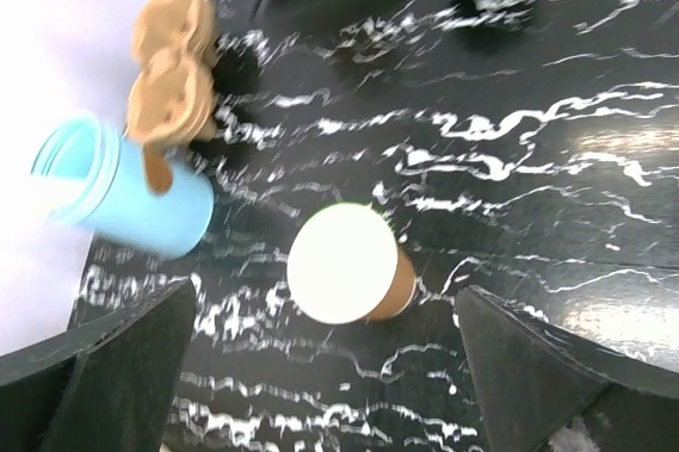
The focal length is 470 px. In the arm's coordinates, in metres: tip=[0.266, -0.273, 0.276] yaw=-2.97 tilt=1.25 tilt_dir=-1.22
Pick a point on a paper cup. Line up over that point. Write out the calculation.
Paper cup: pixel (349, 268)
Where the gripper would land: (480, 360)
Error right in the picture ≈ -0.070 m
Error up in the picture ≈ 0.060 m
Picture right, in the arm's axes = (cos(yaw), sin(yaw)) = (cos(-2.97), sin(-2.97)) = (-0.985, -0.171)
Picture up, in the arm's axes = (-sin(yaw), cos(yaw)) = (0.171, -0.985)
Move = error right × picture right + error up × picture up = -0.070 × (-0.985, -0.171) + 0.060 × (0.171, -0.985) = (0.079, -0.047) m
Goal = tip + move = (0.266, -0.273) + (0.079, -0.047) = (0.345, -0.320) m
Distance to move = √(0.079² + (-0.047)²) = 0.092 m
Lined up before the move (within 0.02 m)? 0.092 ≥ 0.02, so no
